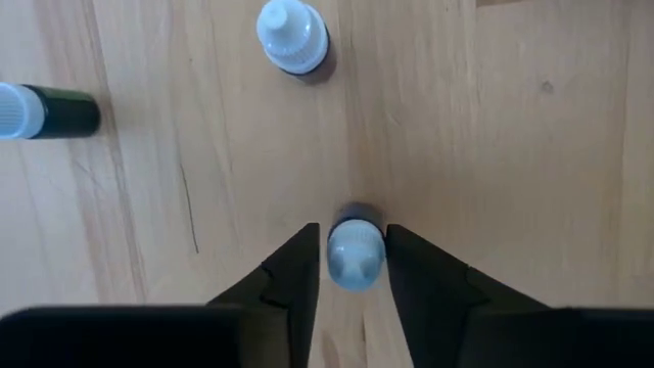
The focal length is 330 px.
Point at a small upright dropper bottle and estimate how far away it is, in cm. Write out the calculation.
Position in the image: (356, 248)
Edges: (327, 247), (384, 247)
Size in pixels = 384 − 327 = 57 px
Physical size ≈ 1.6 cm
Distance from the camera = focal length × physical size ÷ size in pixels = 330 × 1.6 ÷ 57 = 9.3 cm
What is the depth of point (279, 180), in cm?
13.0
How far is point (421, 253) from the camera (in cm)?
8.2
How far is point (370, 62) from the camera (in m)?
0.119
